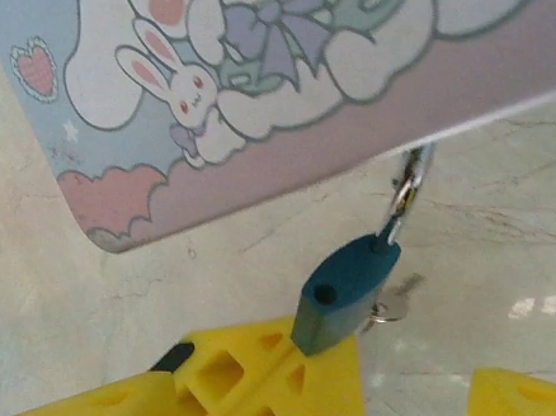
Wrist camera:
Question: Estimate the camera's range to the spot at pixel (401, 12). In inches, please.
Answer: ~2.7 inches

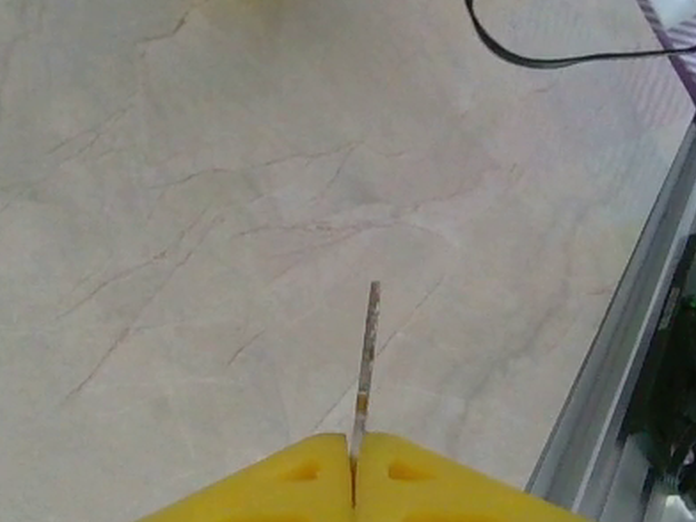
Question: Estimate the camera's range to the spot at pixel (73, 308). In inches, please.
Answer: ~7.8 inches

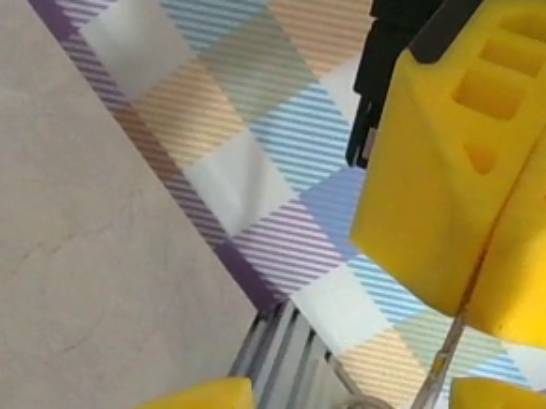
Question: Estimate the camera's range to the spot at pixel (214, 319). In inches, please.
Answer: ~26.3 inches

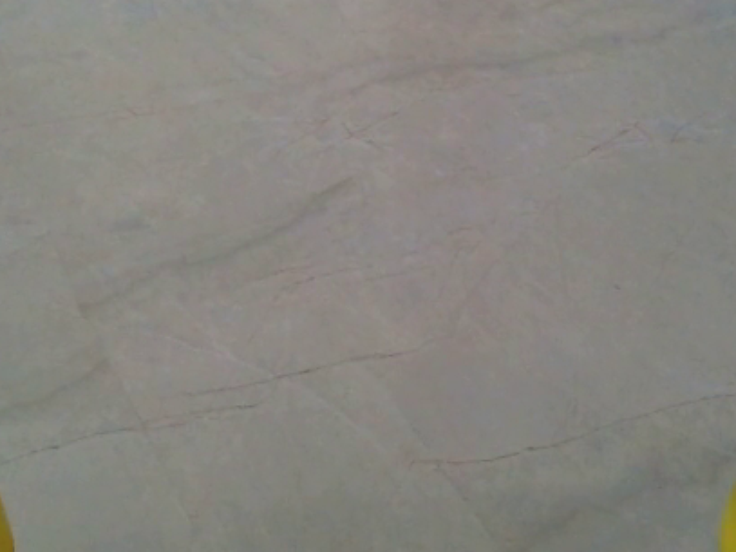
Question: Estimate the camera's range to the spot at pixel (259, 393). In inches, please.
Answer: ~7.5 inches

